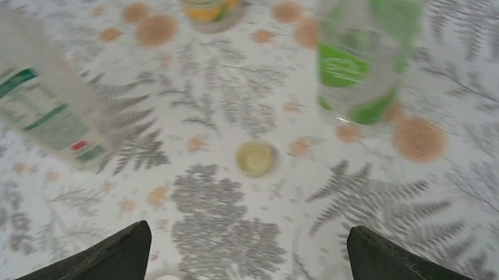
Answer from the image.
Give the lateral move that would center the gripper on the bottle at (371, 10).
[1] left 3 inches [2] right 3 inches
2
Along the approach axis only, how far from the fingertips to the bottle at (371, 10)?
[1] 2 inches [2] 5 inches [3] 1 inch [4] 10 inches
2
Approach-axis distance from fingertips to the green label at (341, 69), please.
[1] 10 inches [2] 5 inches [3] 21 inches
2
